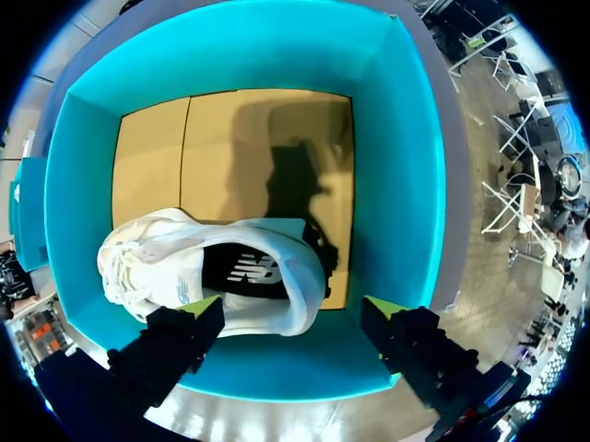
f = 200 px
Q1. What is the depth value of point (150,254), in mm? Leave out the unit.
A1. 114

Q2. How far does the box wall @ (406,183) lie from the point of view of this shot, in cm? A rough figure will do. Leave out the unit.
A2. 11

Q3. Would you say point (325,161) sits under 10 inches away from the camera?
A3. yes

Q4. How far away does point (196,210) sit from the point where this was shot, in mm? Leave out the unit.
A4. 212

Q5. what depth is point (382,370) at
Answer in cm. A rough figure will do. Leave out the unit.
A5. 11

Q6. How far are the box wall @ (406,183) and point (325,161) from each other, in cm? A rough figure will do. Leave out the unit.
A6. 12

